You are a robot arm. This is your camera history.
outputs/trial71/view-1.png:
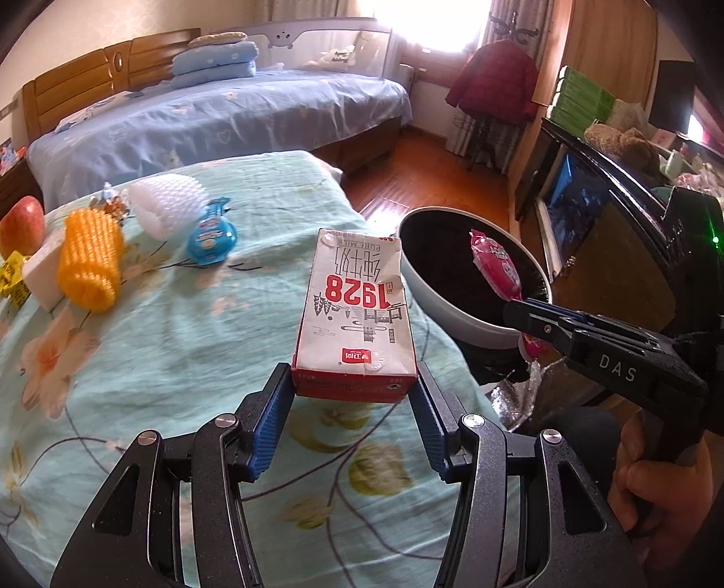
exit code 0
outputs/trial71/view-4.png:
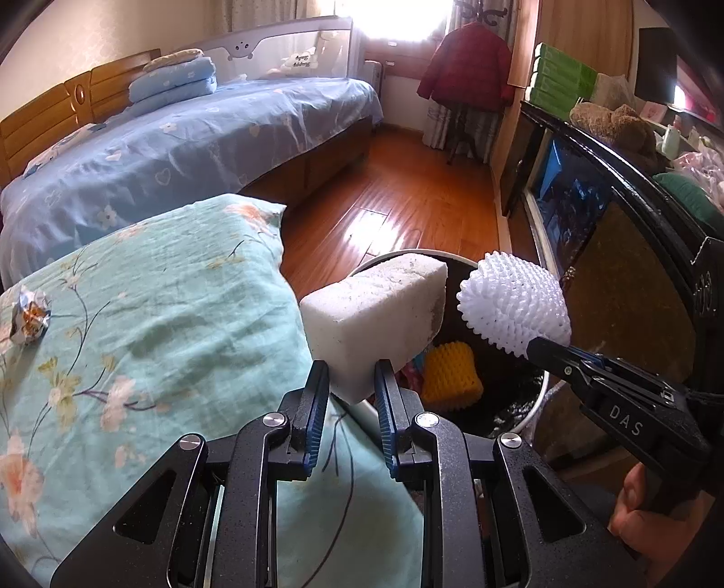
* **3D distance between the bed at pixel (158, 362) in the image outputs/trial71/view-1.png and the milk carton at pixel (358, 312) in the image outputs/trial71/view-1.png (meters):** 0.131
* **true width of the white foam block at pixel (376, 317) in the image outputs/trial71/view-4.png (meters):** 0.048
